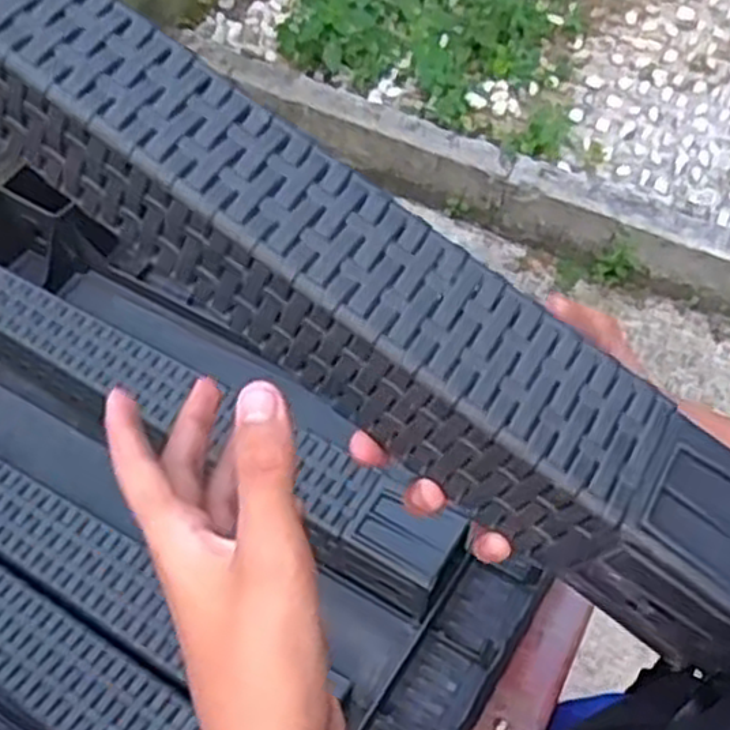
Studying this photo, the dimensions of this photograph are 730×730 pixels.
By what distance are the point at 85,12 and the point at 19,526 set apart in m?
0.395

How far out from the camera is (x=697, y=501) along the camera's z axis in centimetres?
33.6

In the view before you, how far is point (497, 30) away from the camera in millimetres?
2016

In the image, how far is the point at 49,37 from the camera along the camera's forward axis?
13.55 inches

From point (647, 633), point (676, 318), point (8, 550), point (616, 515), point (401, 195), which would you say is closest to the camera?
point (616, 515)

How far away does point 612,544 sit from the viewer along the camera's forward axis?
33.3cm

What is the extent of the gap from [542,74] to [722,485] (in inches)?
71.30

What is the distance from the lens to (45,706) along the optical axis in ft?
1.841

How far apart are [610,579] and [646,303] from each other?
58.38 inches

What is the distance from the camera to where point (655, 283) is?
5.720 feet

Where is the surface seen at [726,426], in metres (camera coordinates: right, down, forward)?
(0.173, 0.030, 0.440)

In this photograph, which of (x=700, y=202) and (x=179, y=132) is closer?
(x=179, y=132)

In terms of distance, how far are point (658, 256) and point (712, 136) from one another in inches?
14.06

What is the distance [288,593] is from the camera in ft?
0.984

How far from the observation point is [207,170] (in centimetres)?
33.9

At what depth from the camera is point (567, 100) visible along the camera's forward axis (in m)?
1.963

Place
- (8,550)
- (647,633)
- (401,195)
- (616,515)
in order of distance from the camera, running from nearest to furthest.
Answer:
(616,515) → (647,633) → (8,550) → (401,195)

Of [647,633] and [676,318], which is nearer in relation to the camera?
[647,633]

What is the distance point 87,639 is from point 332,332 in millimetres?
349

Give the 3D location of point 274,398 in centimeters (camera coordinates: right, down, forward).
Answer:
(-3.0, 1.2, 31.5)

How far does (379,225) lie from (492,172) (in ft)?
4.912

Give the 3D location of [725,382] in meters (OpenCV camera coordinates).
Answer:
(0.649, 0.033, 1.663)
